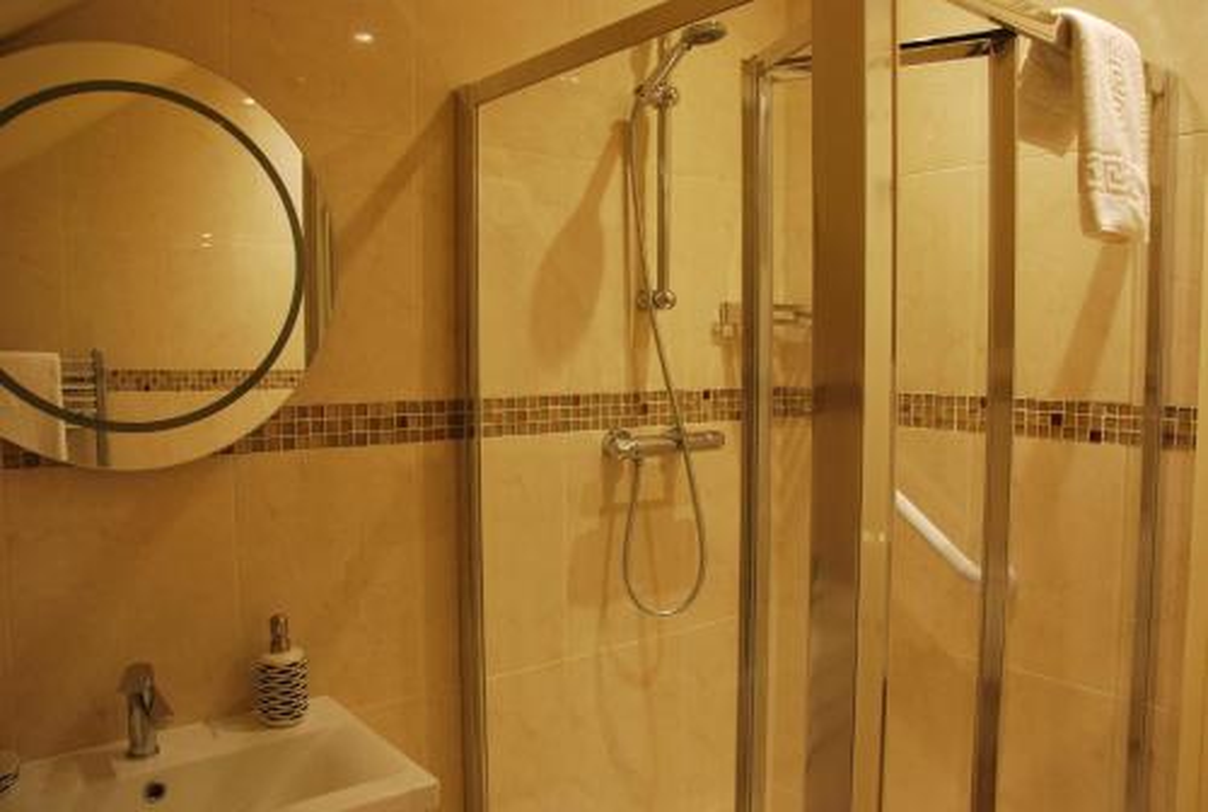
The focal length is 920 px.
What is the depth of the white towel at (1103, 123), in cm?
123.1
